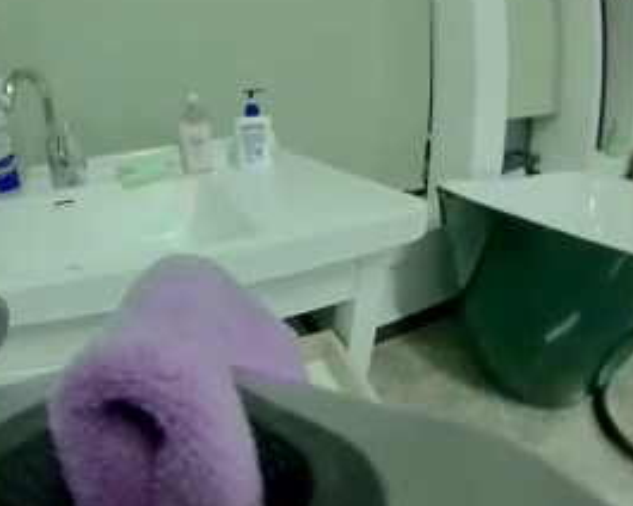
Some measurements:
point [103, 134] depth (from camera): 80 centimeters
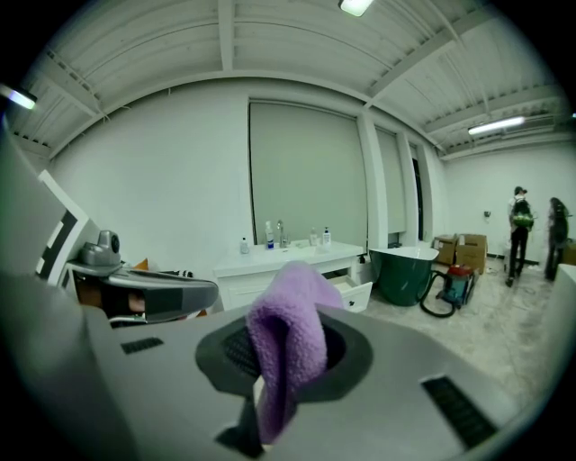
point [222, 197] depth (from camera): 110 centimeters
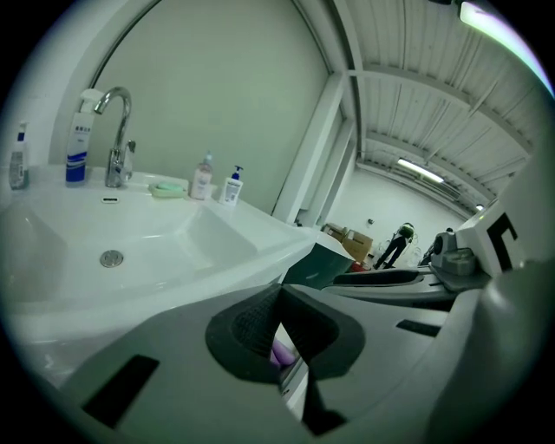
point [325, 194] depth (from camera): 221 centimeters
